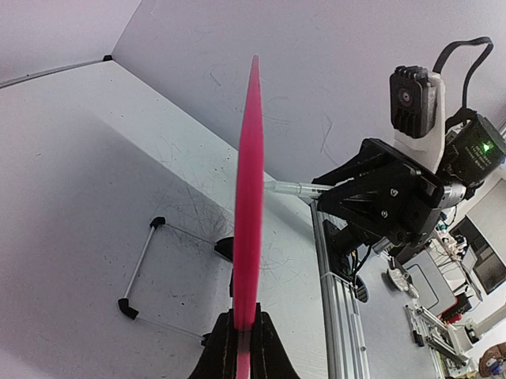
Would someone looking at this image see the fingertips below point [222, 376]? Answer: nope
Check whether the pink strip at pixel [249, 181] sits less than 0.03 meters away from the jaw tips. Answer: nope
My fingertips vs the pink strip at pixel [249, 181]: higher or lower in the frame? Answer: lower
